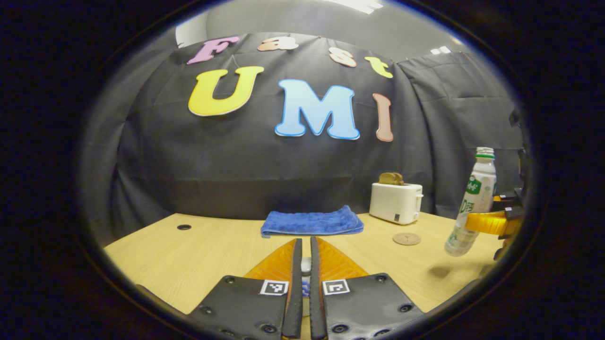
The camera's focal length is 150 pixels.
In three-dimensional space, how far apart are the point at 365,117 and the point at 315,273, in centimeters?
78.9 centimeters

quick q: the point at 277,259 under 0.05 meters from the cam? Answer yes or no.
no

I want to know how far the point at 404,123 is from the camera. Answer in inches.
29.1 inches

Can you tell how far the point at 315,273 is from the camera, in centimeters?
6.8 centimeters

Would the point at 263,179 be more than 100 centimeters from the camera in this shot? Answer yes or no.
no

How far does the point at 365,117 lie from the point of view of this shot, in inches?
26.7 inches

